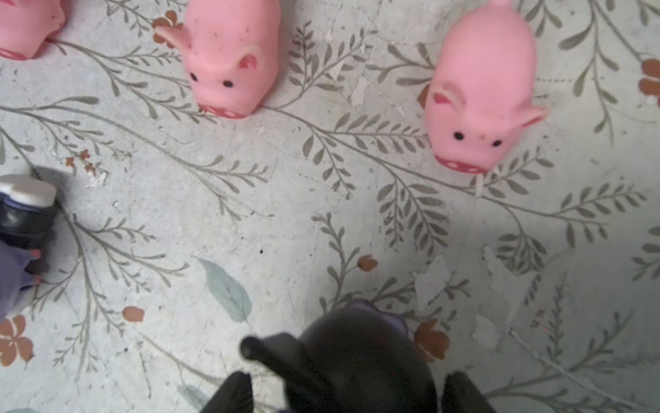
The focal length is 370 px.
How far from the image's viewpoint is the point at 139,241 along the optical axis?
0.461 feet

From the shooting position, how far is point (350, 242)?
0.13m

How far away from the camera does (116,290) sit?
5.56 inches

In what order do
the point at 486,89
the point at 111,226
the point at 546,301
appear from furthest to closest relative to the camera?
the point at 111,226
the point at 546,301
the point at 486,89

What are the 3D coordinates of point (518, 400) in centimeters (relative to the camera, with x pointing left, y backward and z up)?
(-6.3, -12.2, -6.0)

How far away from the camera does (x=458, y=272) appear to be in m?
0.12

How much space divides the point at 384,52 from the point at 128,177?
0.343 ft

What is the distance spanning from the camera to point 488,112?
0.10 m

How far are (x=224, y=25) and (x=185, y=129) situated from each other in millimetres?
43

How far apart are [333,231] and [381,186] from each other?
2.3 centimetres

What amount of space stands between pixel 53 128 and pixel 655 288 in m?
0.22

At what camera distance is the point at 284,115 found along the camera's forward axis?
13.4 cm

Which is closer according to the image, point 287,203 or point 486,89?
point 486,89

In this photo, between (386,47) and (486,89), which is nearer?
(486,89)

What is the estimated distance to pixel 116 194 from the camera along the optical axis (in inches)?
5.59

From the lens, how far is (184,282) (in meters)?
0.14

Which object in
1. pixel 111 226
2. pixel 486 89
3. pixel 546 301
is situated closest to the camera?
pixel 486 89

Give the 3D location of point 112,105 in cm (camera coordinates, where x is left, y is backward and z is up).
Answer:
(8.3, -14.3, 3.7)

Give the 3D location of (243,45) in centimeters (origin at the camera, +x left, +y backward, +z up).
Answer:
(2.6, -11.2, 4.7)

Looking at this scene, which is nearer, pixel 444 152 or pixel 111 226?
pixel 444 152

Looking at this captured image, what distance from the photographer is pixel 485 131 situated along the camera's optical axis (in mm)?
102

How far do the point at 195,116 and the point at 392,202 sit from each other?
0.259 ft

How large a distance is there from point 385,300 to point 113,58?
13.3 cm
